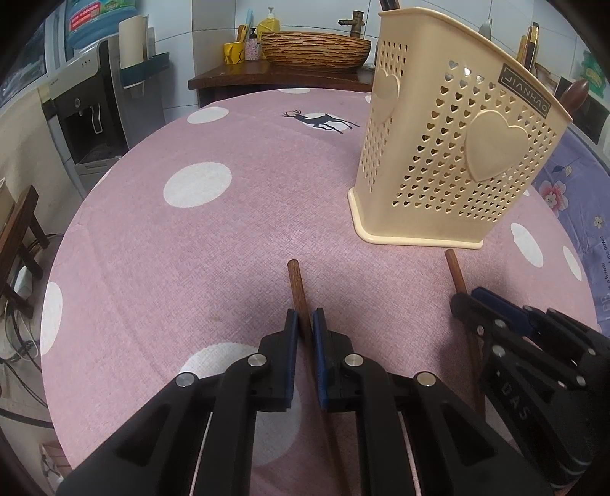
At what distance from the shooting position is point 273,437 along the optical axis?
0.09 m

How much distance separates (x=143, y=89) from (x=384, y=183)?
0.78m

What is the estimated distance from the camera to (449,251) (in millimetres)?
166

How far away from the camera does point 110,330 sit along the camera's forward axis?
0.359 feet

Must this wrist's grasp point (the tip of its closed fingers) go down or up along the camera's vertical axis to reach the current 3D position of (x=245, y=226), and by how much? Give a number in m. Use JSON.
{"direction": "up", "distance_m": 0.056}

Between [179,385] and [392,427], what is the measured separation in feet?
0.22

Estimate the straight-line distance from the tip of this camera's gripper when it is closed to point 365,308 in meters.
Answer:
0.04

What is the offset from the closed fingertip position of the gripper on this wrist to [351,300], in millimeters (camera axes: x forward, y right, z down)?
(9, 29, -7)

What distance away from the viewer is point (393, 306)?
0.458ft

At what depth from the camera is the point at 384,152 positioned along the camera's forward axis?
119mm

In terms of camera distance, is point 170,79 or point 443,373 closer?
point 443,373

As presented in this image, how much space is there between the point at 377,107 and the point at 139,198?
0.716 ft

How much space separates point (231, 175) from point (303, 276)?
0.13m

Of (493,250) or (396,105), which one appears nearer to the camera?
(396,105)

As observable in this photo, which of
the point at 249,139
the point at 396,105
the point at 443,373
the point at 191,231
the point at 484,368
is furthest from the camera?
the point at 249,139

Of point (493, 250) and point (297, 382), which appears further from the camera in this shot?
point (493, 250)

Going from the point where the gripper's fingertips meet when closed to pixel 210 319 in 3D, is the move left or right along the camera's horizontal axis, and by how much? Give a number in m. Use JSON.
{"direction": "left", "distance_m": 0.055}

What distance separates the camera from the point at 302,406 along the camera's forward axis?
0.334 ft

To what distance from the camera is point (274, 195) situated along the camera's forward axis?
7.49 inches

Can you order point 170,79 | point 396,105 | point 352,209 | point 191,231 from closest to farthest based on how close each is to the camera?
point 396,105 < point 191,231 < point 352,209 < point 170,79

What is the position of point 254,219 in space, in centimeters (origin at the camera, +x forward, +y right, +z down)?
(17.2, -3.9, -2.7)

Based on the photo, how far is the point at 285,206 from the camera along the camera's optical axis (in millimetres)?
183

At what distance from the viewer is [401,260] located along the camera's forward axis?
6.34 inches

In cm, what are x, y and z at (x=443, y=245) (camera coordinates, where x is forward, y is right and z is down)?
(17.0, 11.5, -0.9)

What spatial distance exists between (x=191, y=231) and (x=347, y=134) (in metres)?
0.23

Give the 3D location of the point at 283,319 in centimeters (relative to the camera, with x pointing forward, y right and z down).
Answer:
(13.0, -1.3, 3.6)

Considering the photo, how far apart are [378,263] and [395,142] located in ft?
0.27
